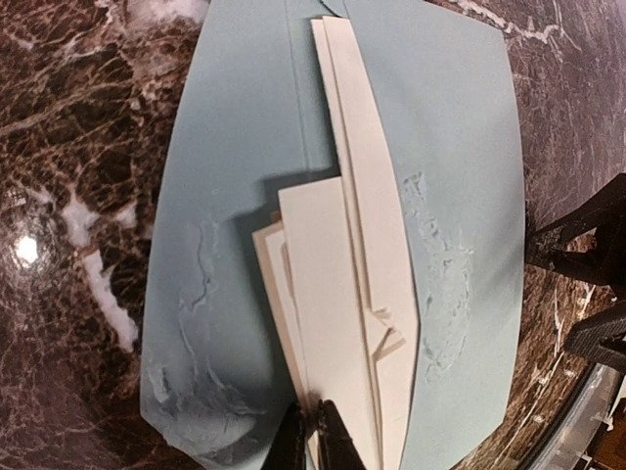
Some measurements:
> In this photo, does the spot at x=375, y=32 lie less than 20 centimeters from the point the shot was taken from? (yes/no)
yes
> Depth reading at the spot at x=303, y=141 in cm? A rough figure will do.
8 centimeters
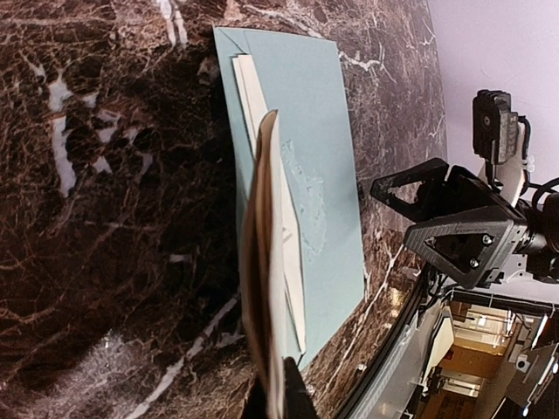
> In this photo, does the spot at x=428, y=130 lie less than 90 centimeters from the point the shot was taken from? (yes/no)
yes
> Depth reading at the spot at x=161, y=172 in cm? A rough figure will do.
11 centimeters
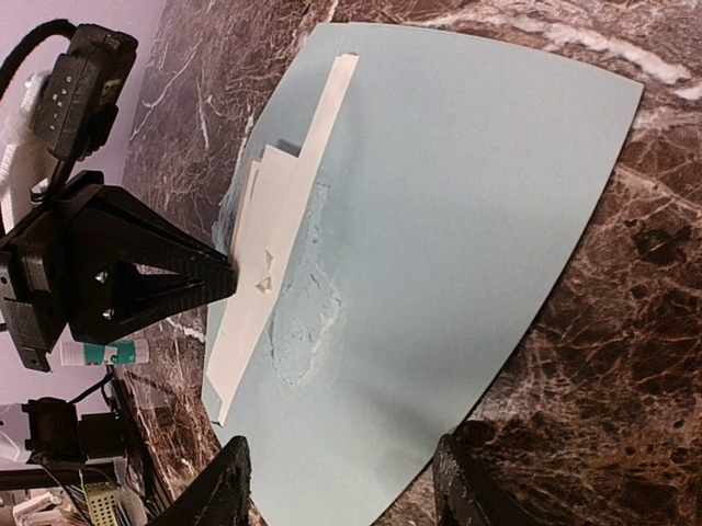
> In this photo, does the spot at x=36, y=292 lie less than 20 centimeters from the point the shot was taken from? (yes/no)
yes
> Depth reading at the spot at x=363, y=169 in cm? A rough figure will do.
12 centimeters
